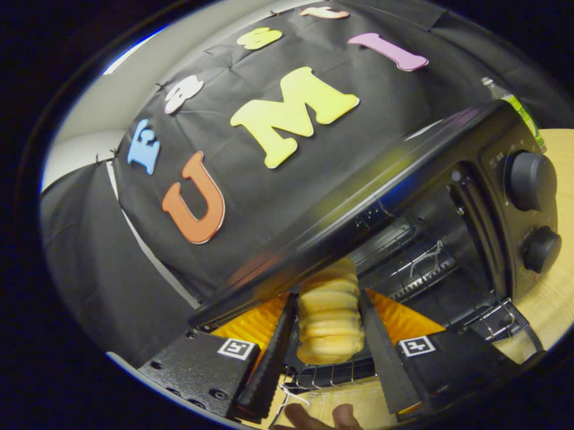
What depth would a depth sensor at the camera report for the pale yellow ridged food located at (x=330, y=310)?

approx. 10.9 centimeters

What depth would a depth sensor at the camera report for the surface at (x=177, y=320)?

approx. 59.7 centimeters

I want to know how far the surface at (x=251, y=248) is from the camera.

approx. 57.7 centimeters

